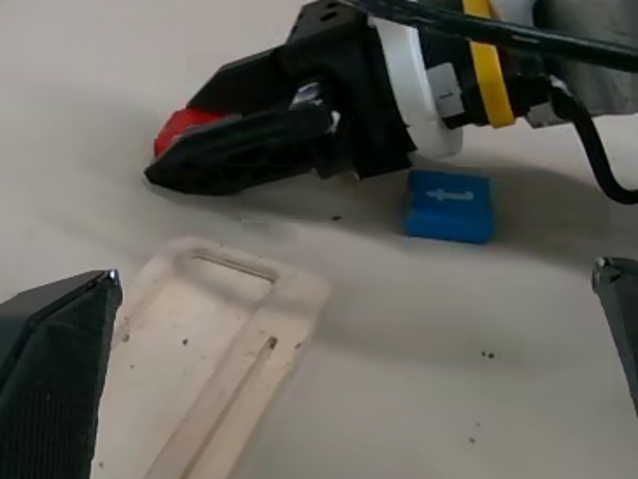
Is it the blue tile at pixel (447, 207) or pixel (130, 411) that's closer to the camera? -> Pixel (130, 411).
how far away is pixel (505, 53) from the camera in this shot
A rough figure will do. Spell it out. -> Twenty-two centimetres.
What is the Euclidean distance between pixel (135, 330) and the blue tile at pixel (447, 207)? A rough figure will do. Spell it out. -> Twelve centimetres.
